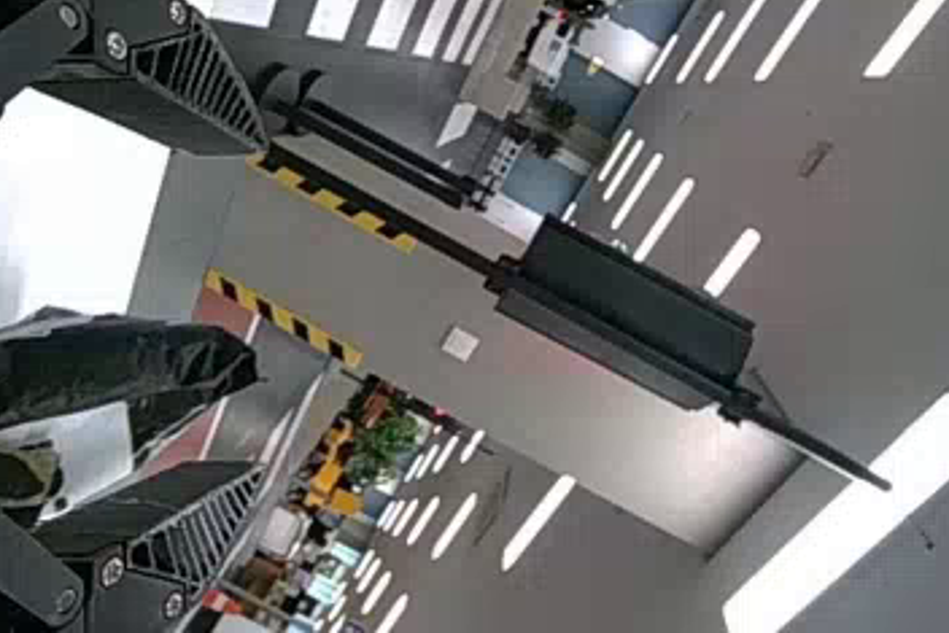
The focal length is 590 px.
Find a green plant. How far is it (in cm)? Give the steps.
Position in the image: (386, 440)
Endpoints: (356, 482), (402, 413)
Apparent size = sqrt((402 - 356)^2 + (482 - 413)^2) = 83 px
True size ≈ 123.9 cm
Depth = focal length * true size / apparent size = 590 * 123.9 / 83 = 880.7 cm
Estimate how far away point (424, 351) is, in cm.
256.7
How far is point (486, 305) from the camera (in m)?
2.466
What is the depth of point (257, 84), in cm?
219.4
